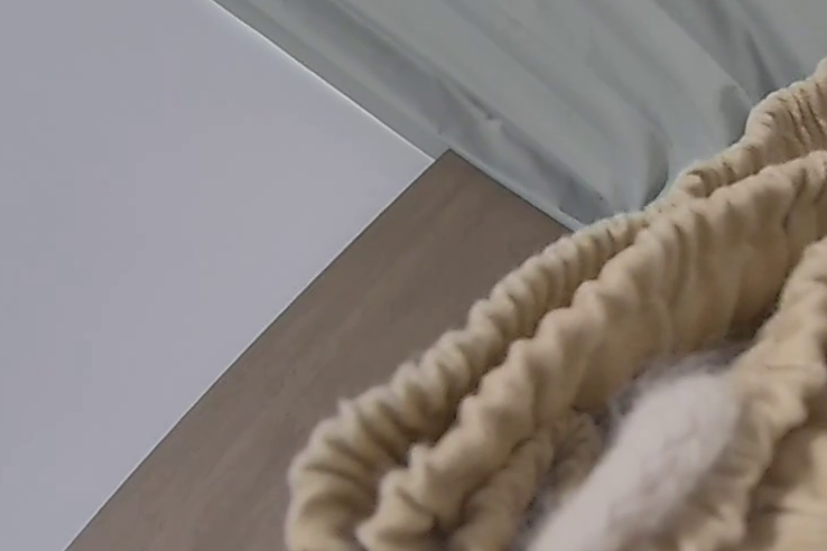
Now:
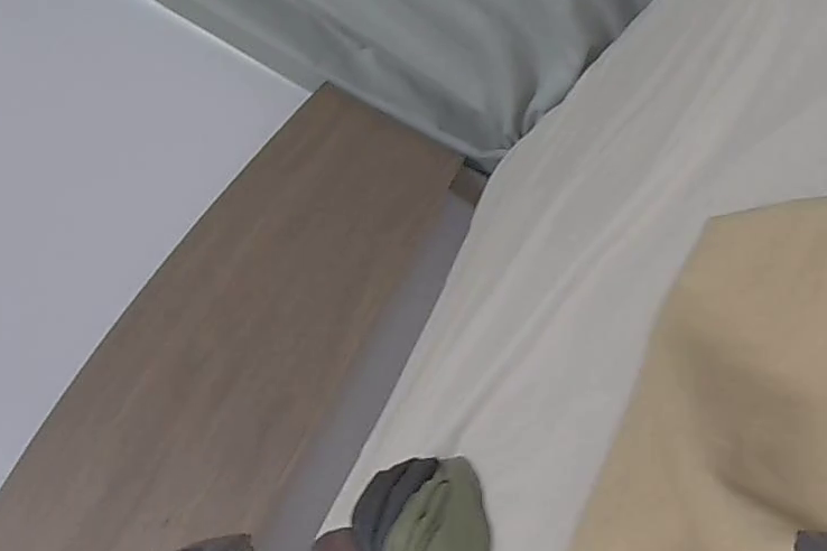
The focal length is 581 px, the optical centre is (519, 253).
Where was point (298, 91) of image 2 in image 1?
[420, 156]
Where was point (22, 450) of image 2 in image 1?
[104, 499]
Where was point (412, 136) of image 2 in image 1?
[532, 213]
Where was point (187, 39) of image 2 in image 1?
[311, 92]
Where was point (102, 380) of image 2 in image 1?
[195, 440]
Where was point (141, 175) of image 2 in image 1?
[254, 228]
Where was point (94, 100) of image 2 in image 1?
[213, 145]
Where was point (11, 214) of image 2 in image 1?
[119, 253]
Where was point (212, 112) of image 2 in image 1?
[331, 170]
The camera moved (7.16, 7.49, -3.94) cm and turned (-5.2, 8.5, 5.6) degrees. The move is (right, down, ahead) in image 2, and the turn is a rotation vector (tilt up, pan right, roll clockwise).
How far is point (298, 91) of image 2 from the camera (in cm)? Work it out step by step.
Match in image 1: (420, 156)
Lens distortion: too large to triangulate
Depth by eye ≈ 135.9 cm
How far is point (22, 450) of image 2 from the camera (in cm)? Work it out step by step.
Match in image 1: (104, 499)
Lens distortion: too large to triangulate
Depth by eye ≈ 73.1 cm
